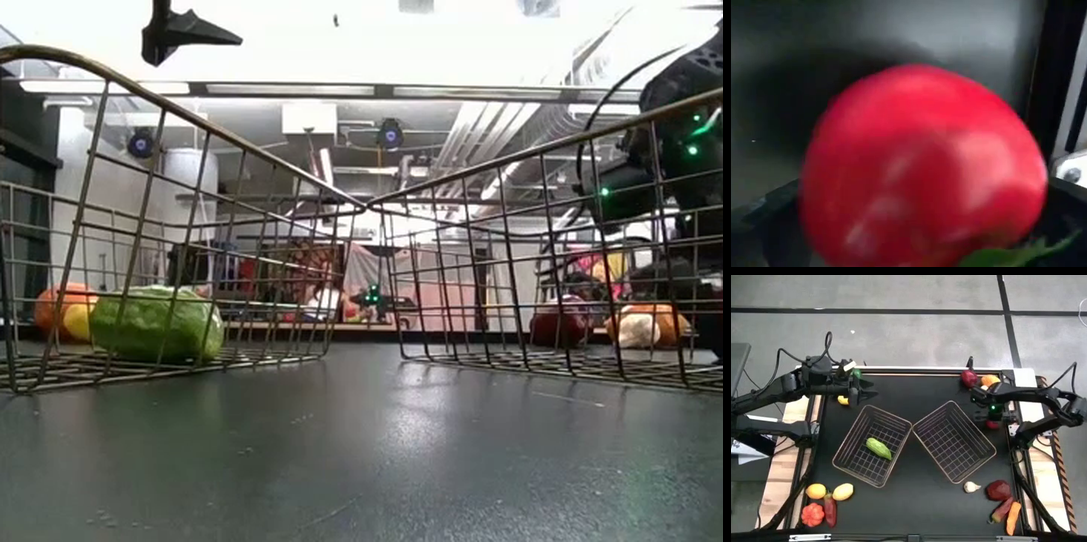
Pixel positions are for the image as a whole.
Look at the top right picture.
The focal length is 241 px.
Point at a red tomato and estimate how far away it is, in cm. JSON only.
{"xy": [920, 163], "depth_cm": 6.2}
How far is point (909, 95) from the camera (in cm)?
6.6
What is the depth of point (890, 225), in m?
0.062
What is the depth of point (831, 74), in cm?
9.2
